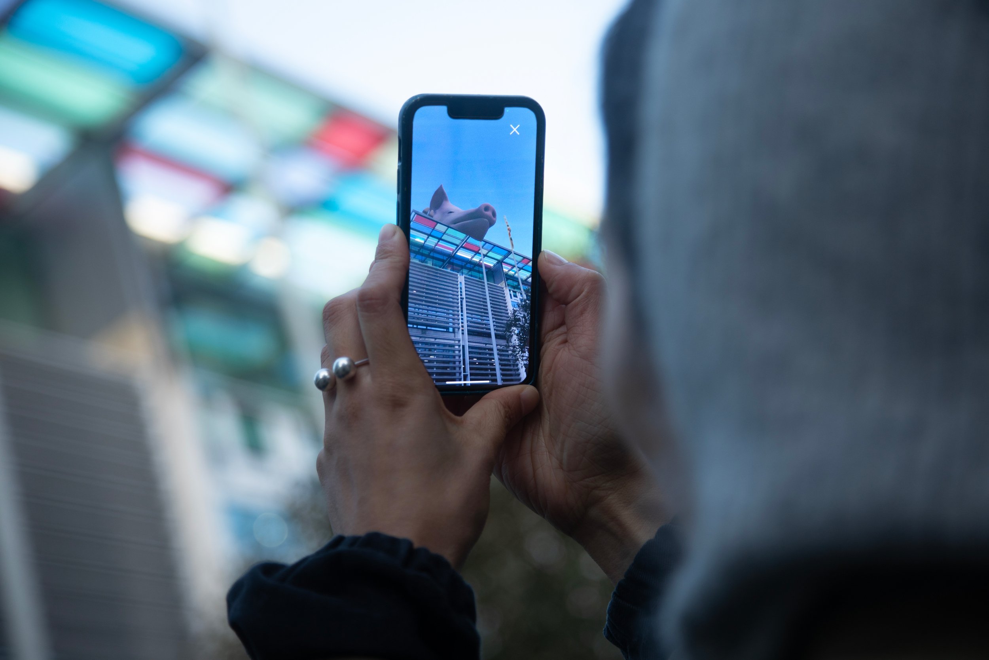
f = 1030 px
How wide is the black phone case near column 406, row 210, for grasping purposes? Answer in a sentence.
The true width of the black phone case near column 406, row 210 is 7.4 cm.
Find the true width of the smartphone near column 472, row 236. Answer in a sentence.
Width-wise, the smartphone near column 472, row 236 comes in at 6.6 cm.
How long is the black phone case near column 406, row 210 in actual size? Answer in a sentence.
The true length of the black phone case near column 406, row 210, not its pixel size, is 14.8 cm.
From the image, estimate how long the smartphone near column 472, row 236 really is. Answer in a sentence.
Lengthwise, the smartphone near column 472, row 236 comes in at around 14.5 cm.
